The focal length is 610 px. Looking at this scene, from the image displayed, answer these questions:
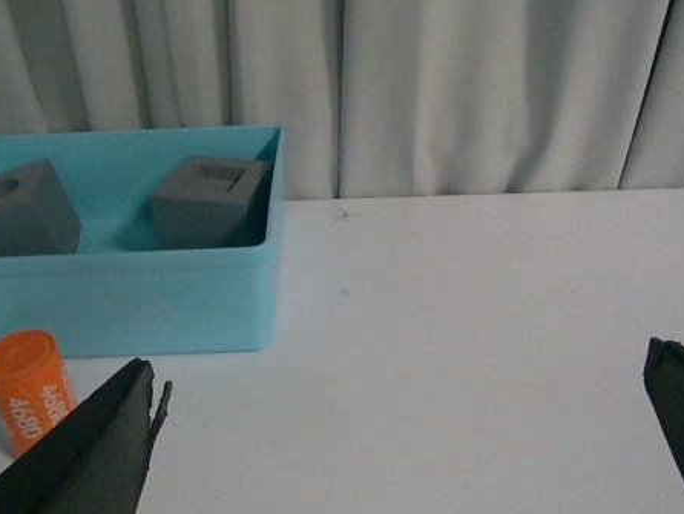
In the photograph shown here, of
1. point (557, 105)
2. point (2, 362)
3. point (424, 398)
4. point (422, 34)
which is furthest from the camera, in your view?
point (557, 105)

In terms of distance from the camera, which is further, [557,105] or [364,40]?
[557,105]

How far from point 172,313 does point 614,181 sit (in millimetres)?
511

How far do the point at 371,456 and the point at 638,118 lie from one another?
1.559ft

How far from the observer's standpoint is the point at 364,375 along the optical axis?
1.539 feet

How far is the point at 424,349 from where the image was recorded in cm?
49.2

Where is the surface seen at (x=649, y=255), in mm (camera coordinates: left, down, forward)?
(-297, -2, 596)

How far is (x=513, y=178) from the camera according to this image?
70.1 cm

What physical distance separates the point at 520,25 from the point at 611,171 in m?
0.205

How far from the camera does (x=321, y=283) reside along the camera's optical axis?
564mm

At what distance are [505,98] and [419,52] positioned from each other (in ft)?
0.379

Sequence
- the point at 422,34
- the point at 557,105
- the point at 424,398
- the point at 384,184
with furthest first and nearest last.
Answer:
the point at 384,184 > the point at 557,105 > the point at 422,34 > the point at 424,398

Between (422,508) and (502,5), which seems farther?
(502,5)

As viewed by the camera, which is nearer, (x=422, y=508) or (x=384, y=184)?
(x=422, y=508)

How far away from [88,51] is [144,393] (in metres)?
0.567

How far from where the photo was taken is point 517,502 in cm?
37.9

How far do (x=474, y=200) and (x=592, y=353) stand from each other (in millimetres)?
253

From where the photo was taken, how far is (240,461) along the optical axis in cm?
40.5

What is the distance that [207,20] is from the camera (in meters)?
0.570

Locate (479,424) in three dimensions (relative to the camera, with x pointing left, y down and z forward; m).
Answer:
(-0.094, 0.115, 0.429)

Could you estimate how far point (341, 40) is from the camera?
0.590m

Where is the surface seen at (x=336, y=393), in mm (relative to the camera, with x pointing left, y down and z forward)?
(4, 99, 453)

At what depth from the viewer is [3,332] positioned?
46.1 cm
